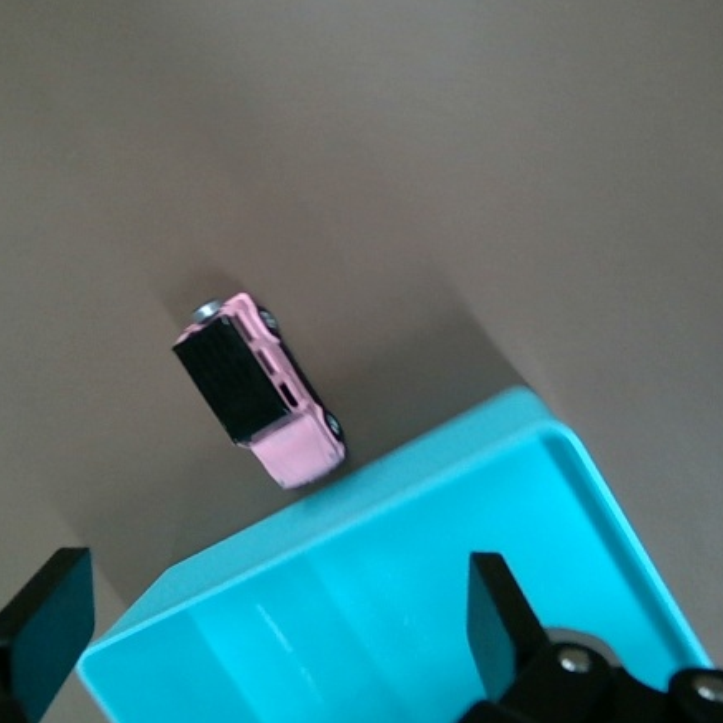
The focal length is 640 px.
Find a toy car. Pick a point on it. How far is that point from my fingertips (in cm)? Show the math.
Where the fingertips would meet: pixel (286, 564), depth ≈ 16.4 cm
Toy car: pixel (230, 349), depth ≈ 37.6 cm
Ahead = object depth − fingertip depth = 37.6 − 16.4 = 21.2 cm
Right of the fingertips ≈ -4.6 cm
Down from the fingertips ≈ -4.9 cm
Total distance = √(ahead² + right² + down²) = √(21.2² + (-4.6)² + (-4.9)²) = 22.2 cm
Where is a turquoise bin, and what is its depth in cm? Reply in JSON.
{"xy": [318, 617], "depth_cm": 45.3}
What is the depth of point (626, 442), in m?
0.397
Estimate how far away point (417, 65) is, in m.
0.375
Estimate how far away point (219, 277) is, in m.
0.421
